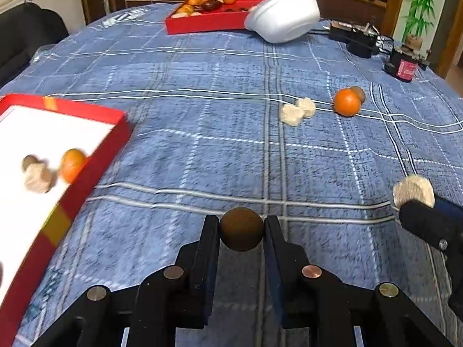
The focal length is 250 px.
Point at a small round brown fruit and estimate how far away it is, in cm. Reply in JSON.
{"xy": [239, 226], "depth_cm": 11.0}
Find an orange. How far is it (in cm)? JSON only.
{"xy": [347, 104], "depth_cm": 27.0}
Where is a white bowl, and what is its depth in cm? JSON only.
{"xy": [290, 13], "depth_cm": 34.6}
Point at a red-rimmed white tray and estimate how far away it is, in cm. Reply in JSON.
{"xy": [32, 226], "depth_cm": 16.2}
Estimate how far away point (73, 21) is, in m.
1.139
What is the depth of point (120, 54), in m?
0.390
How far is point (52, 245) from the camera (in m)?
0.151
